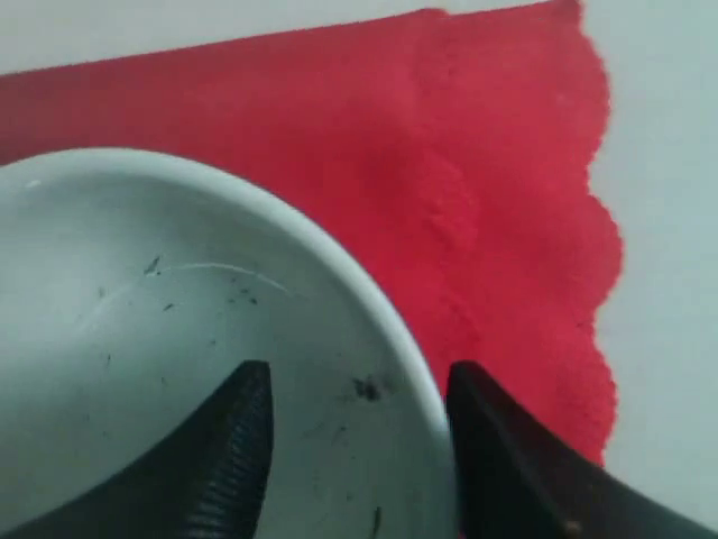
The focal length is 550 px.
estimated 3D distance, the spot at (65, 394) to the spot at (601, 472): 128mm
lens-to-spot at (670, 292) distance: 135mm
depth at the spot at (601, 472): 77mm
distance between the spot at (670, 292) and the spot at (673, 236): 14mm
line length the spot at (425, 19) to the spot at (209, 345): 99mm
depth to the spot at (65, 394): 144mm
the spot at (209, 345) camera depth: 145mm
